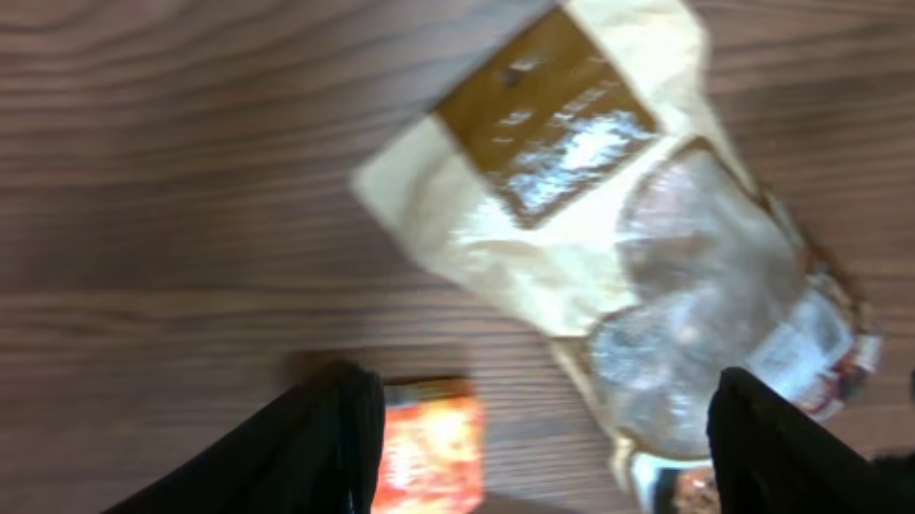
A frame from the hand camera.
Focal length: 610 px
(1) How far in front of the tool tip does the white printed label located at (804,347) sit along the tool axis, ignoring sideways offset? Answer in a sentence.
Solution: The axial distance from the jaws to the white printed label located at (804,347) is 13.2 centimetres.
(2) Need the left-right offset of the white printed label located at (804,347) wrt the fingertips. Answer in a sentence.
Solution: To line the gripper up with the white printed label located at (804,347), it needs to move 11.5 centimetres right.
